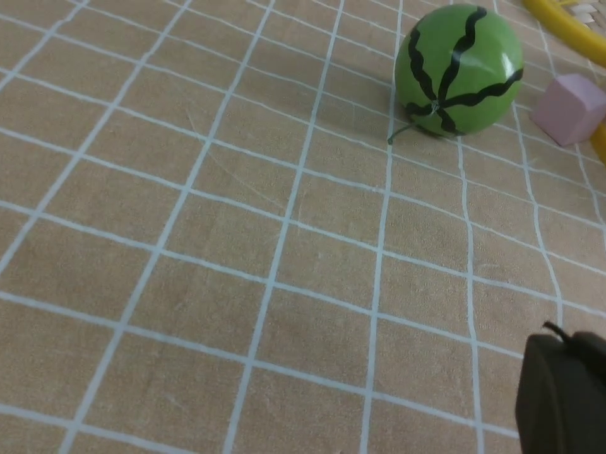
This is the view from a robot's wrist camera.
1. Which is nearest the camera out of the spot at pixel x=160, y=273 and the spot at pixel x=488, y=64?
The spot at pixel x=160, y=273.
2. From where the camera stands, is the spot at pixel x=111, y=305 or the spot at pixel x=484, y=340 closer?
The spot at pixel x=111, y=305.
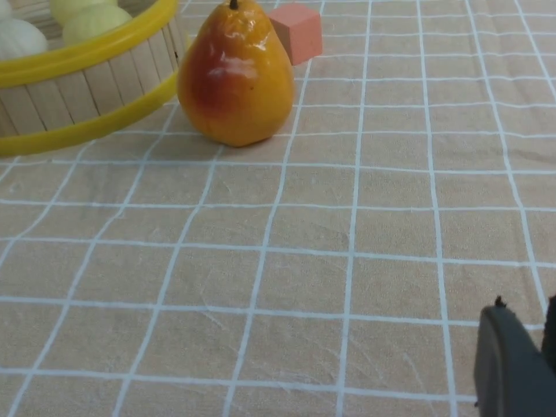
3. Which is nearest the camera out of the spot at pixel x=106, y=41 and the spot at pixel x=135, y=353?
The spot at pixel x=135, y=353.
4. From where the camera stands, is the spot at pixel x=26, y=308 or the spot at pixel x=54, y=29 closer?
The spot at pixel x=26, y=308.
